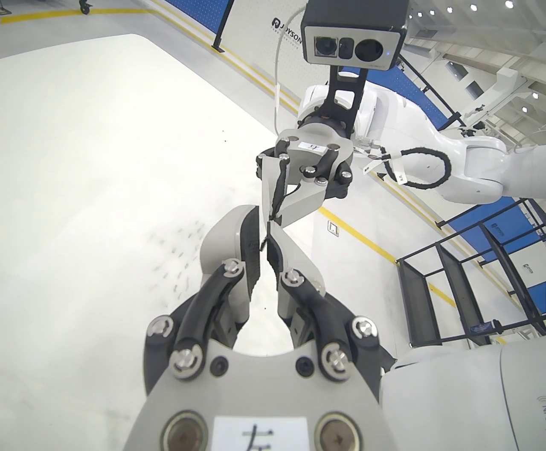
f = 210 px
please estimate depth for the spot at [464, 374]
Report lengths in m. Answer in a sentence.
The estimated depth of the spot at [464, 374] from the camera is 0.28 m.

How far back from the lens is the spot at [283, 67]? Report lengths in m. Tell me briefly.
The depth of the spot at [283, 67] is 2.43 m.

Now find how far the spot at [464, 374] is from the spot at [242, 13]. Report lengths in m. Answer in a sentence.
The spot at [242, 13] and the spot at [464, 374] sit about 3.21 m from each other.

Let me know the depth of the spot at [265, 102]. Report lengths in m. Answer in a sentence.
Seen from the camera, the spot at [265, 102] lies at a depth of 2.44 m.

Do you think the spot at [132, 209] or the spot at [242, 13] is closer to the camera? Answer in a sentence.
Between the spot at [132, 209] and the spot at [242, 13], the one closer to the camera is the spot at [132, 209].

